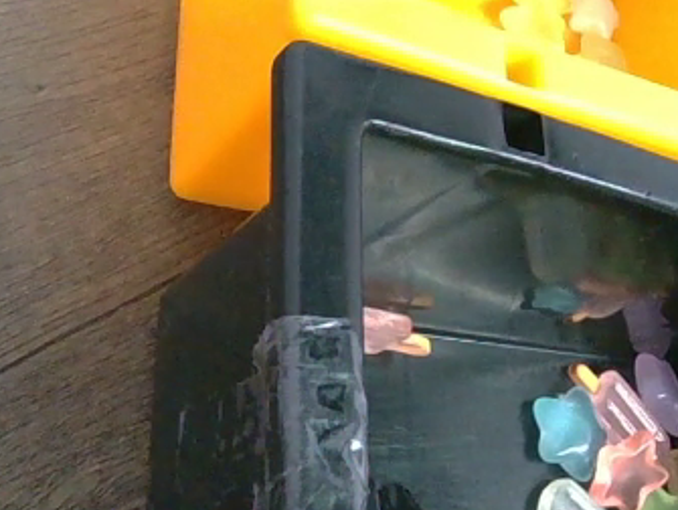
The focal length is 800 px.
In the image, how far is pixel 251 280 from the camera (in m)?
0.107

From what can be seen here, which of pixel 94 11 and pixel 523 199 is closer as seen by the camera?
pixel 523 199

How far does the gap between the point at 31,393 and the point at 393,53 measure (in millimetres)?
90

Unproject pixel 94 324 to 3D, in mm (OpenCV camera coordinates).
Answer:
(-47, 13, 150)

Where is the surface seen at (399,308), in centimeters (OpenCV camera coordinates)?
(1.2, 1.1, 16.5)

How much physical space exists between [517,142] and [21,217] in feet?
0.311

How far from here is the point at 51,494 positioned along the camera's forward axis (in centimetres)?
13.7

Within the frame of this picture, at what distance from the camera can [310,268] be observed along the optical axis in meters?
0.086

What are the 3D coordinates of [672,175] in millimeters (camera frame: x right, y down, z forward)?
(51, -12, 122)

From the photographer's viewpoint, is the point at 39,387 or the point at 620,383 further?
the point at 620,383

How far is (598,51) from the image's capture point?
24.0 cm

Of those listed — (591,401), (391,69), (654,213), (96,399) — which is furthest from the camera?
(591,401)

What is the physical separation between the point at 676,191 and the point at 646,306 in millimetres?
53

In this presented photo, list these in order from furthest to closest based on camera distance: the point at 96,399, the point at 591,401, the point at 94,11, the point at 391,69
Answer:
the point at 591,401, the point at 94,11, the point at 96,399, the point at 391,69

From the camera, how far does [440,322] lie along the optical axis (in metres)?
0.176

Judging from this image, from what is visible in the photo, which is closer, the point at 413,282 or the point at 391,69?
the point at 391,69

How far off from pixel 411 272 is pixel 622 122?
4.5 cm

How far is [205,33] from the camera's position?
0.485 feet

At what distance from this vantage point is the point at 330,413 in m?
0.082

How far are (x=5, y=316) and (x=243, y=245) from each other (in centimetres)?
5.7

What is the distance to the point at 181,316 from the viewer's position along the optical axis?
139 millimetres

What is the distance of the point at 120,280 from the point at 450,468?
81mm

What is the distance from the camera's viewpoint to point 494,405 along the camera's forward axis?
7.28 inches
